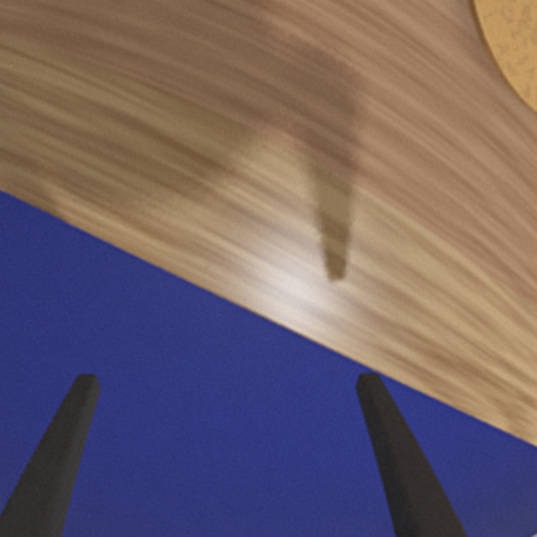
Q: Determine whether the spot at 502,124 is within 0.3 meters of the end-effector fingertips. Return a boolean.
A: true
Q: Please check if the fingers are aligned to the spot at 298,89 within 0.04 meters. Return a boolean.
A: false
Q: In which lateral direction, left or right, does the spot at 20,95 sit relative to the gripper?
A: For the spot at 20,95, it's left.
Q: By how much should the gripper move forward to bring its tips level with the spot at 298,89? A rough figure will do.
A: Close to 0.03 meters.
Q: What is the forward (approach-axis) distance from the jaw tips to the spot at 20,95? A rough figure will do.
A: 0.04 meters along the approach axis.
